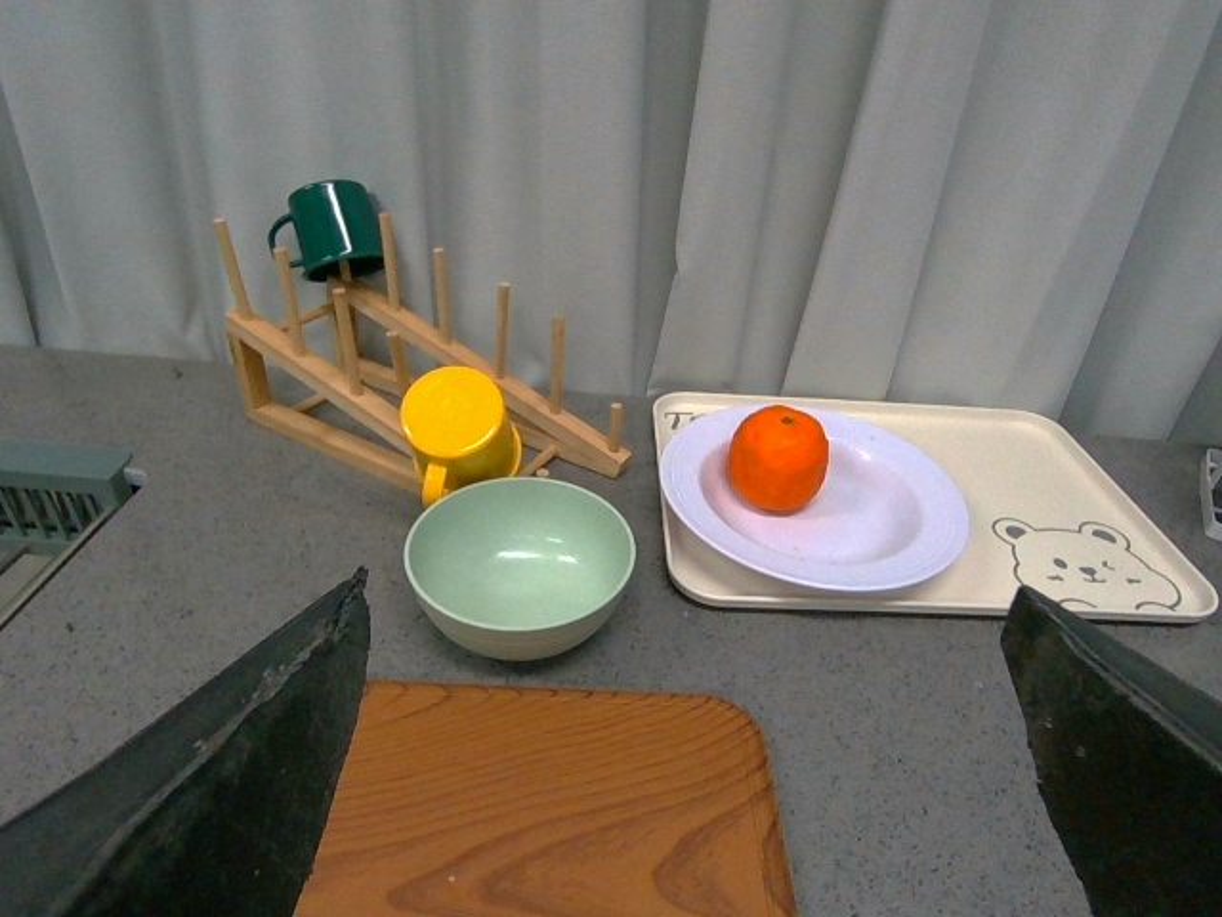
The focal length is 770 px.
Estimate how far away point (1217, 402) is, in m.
0.728
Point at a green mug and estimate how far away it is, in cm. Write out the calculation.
Location: (333, 218)
Opposite edges: (267, 239), (377, 223)
Size in pixels = sqrt((377 - 267)^2 + (239 - 223)^2) = 111 px
Actual size ≈ 10.2 cm
Depth = focal length * actual size / size in pixels = 770 * 10.2 / 111 = 70.8 cm
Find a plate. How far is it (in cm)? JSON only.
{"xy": [884, 526], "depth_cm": 59.4}
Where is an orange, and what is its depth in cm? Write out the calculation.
Location: (778, 447)
Opposite edges: (765, 510), (791, 407)
Size in pixels = sqrt((791 - 765)^2 + (510 - 407)^2) = 106 px
Actual size ≈ 8.0 cm
Depth = focal length * actual size / size in pixels = 770 * 8.0 / 106 = 58.1 cm
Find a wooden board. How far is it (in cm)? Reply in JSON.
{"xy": [489, 801], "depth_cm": 37.5}
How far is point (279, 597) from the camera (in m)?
0.499
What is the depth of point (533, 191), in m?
0.654
